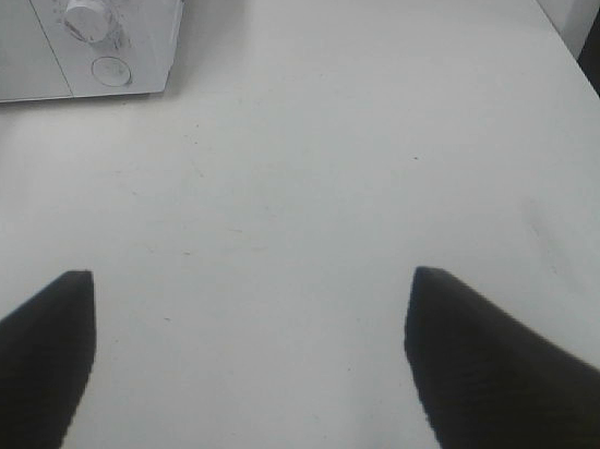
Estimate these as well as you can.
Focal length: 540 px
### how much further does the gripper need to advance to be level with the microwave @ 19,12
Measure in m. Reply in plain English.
For the fingertips to be even with the microwave @ 19,12, the arm must advance 0.390 metres.

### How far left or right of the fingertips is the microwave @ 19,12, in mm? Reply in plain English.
The left/right gap between the gripper fingers and the microwave @ 19,12 measures 191 millimetres to the left.

